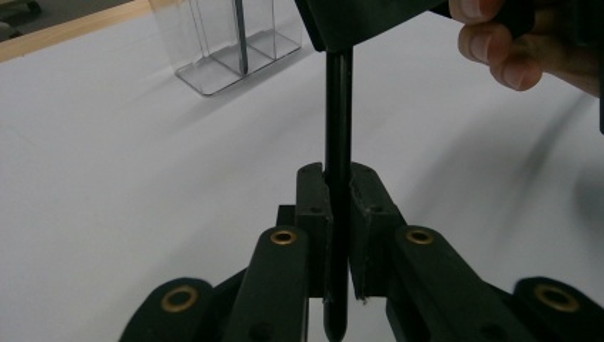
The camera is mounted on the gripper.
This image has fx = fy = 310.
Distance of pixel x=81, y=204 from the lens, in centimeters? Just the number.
20.8

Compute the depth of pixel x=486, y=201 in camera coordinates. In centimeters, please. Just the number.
21.4

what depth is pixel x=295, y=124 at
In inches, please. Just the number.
10.2

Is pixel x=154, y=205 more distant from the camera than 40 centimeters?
nope

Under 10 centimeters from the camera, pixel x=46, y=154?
nope

